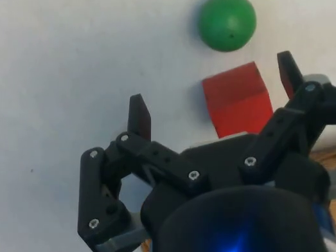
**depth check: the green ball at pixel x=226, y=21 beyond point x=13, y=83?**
No

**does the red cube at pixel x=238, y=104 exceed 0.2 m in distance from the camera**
Yes

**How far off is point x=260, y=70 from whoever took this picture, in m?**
0.357

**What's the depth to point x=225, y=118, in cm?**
32.5

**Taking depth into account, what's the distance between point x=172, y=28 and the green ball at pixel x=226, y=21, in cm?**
5.9

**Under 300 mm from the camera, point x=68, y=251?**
No

